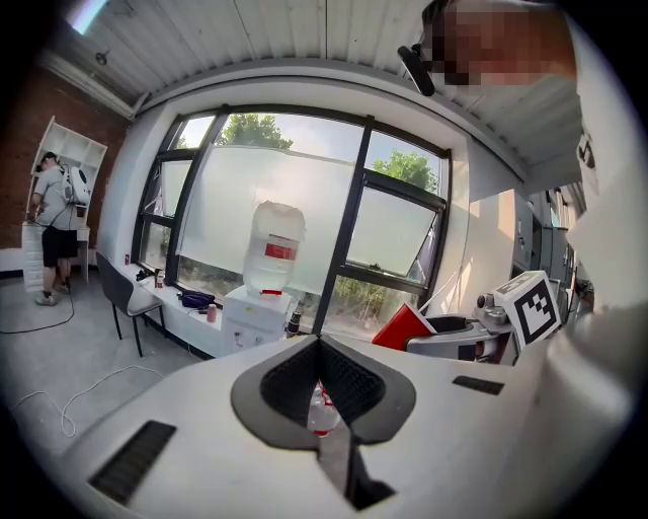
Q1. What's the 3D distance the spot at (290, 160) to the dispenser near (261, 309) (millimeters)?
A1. They're about 1343 mm apart.

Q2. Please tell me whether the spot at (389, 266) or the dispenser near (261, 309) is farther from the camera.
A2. The spot at (389, 266) is the more distant one.

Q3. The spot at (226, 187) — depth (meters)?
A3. 1.308 m from the camera.

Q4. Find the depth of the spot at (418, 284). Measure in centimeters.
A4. I'd say 128.2 cm.

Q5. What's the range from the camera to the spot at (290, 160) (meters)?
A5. 1.301 m or so.

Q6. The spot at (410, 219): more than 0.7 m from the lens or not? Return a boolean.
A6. True

